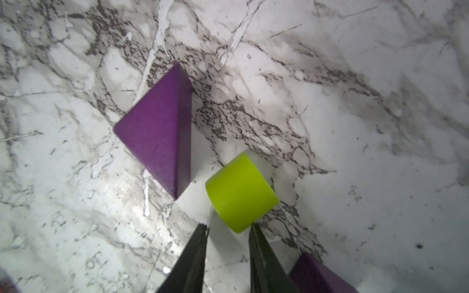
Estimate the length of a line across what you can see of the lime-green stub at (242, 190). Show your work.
Physical size: about 2.8 cm
Edges: (216, 211), (262, 176)
Size in the image = sqrt((262 - 216)^2 + (211 - 176)^2) = 58 px
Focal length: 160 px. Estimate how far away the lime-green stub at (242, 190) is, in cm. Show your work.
Depth = focal length * physical size / size in the image = 160 * 2.8 / 58 = 7.7 cm
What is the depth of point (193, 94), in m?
0.102
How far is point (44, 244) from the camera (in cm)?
10.2
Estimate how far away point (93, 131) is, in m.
0.102
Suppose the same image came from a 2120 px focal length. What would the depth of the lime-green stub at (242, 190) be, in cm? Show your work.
Depth = focal length * physical size / size in the image = 2120 * 2.8 / 58 = 102.3 cm
